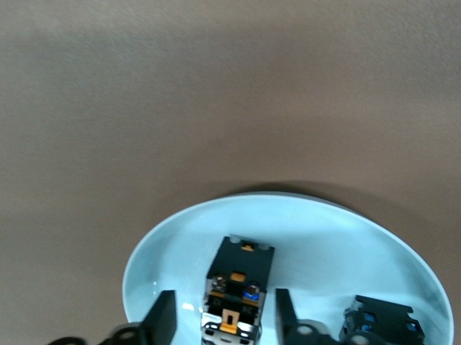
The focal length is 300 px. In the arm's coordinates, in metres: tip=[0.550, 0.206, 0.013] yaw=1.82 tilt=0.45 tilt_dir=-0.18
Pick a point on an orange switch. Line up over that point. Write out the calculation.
Orange switch: pixel (236, 305)
Spot straight below the gripper: (226, 304)
Error right in the image ~ 0.011 m
Error up in the image ~ 0.021 m
Image right, in the arm's axes = (cos(yaw), sin(yaw)) = (cos(1.82), sin(1.82)) = (-0.247, 0.969)
Image up, in the arm's axes = (-sin(yaw), cos(yaw)) = (-0.969, -0.247)
Move = error right * image right + error up * image up = 0.011 * (-0.247, 0.969) + 0.021 * (-0.969, -0.247) = (-0.023, 0.005) m
Goal = tip + move = (0.550, 0.206) + (-0.023, 0.005) = (0.527, 0.211) m
Distance to move = sqrt((-0.023)**2 + 0.005**2) = 0.024 m
Lined up already (within 0.02 m)? 0.024 >= 0.02, so no
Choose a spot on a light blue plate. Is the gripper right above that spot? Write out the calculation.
Light blue plate: pixel (321, 243)
Spot straight below the gripper: (226, 304)
Error right in the image ~ 0.047 m
Error up in the image ~ 0.035 m
Image right, in the arm's axes = (cos(yaw), sin(yaw)) = (cos(1.82), sin(1.82)) = (-0.247, 0.969)
Image up, in the arm's axes = (-sin(yaw), cos(yaw)) = (-0.969, -0.247)
Move = error right * image right + error up * image up = 0.047 * (-0.247, 0.969) + 0.035 * (-0.969, -0.247) = (-0.046, 0.037) m
Goal = tip + move = (0.550, 0.206) + (-0.046, 0.037) = (0.504, 0.243) m
Distance to move = sqrt((-0.046)**2 + 0.037**2) = 0.059 m
Lined up (within 0.02 m)? 0.059 >= 0.02, so no
